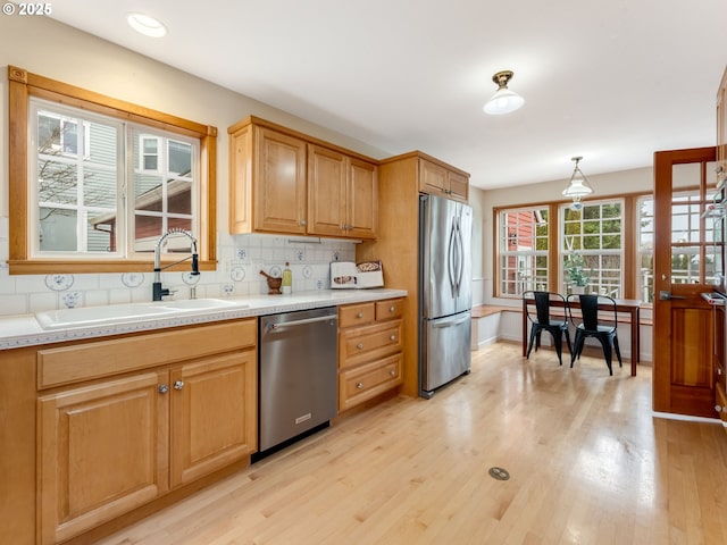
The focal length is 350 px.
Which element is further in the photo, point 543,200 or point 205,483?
point 543,200

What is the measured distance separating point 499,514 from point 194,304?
2004mm

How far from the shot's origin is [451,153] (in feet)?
12.9

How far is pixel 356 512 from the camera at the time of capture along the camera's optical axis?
1646mm

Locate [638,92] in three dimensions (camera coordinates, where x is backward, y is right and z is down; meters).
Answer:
(-2.51, 2.00, -1.31)

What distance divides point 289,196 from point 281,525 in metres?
1.98

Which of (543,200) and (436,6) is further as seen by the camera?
(543,200)

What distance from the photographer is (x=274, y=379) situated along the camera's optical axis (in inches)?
80.9

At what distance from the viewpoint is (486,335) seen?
4.98 m

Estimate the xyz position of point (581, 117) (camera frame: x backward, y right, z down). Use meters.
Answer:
(-2.95, 1.85, -1.32)

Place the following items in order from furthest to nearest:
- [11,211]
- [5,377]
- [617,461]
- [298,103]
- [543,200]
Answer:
[543,200], [298,103], [617,461], [11,211], [5,377]

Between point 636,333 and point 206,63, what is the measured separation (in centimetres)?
464

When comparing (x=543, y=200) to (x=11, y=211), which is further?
(x=543, y=200)

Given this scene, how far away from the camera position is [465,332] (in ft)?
11.6

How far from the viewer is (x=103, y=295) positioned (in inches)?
77.2

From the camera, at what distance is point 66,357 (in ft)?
4.42

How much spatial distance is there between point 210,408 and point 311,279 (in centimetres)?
152

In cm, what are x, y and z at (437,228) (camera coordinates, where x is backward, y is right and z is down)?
(-310, 67, -39)

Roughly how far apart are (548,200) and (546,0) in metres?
3.87

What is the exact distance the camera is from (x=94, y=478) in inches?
56.2

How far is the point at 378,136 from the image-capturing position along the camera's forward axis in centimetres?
347

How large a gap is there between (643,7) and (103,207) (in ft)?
10.1

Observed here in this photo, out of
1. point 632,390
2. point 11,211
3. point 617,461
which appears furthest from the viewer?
point 632,390
